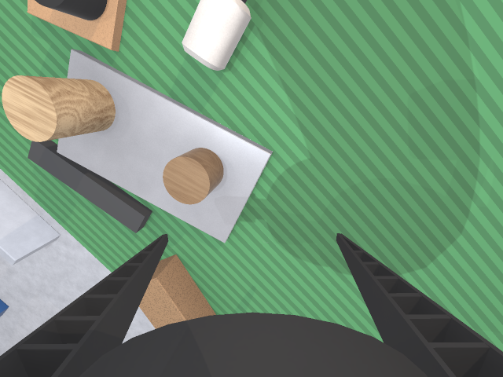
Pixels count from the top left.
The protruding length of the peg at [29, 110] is 4.9 centimeters.
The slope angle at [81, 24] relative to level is 0 degrees.
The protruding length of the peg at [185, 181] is 2.9 centimeters.
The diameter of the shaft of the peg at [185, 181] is 3.3 centimeters.
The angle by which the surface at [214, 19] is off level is 0 degrees.
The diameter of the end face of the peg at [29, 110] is 3.7 centimeters.
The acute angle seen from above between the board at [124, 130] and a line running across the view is 25 degrees.
